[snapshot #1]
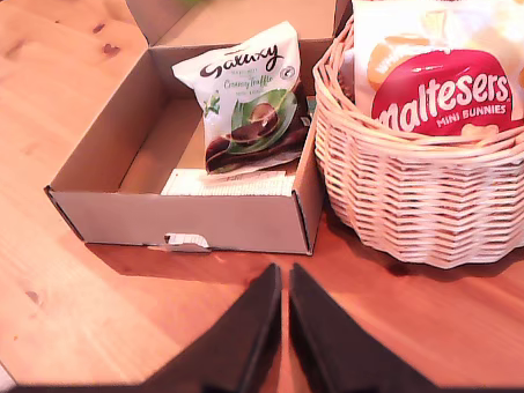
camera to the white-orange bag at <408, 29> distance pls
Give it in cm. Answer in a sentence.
It's 33 centimeters away.
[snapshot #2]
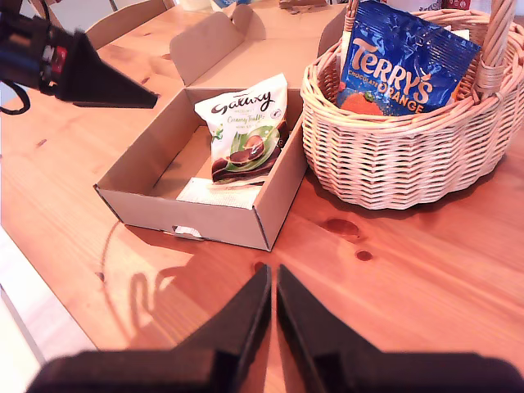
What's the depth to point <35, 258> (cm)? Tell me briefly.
Depth: 44 centimeters.
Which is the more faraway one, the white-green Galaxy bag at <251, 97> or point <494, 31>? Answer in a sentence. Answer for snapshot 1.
It would be the white-green Galaxy bag at <251, 97>.
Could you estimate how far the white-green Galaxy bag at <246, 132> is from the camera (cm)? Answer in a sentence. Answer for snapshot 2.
It's about 45 centimeters away.
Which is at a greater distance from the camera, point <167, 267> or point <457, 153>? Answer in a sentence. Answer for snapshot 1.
That would be point <167, 267>.
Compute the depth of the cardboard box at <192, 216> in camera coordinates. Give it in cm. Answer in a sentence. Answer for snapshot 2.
The camera is 37 centimeters from the cardboard box at <192, 216>.
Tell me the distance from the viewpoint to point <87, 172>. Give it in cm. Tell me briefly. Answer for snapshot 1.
44 centimeters, roughly.
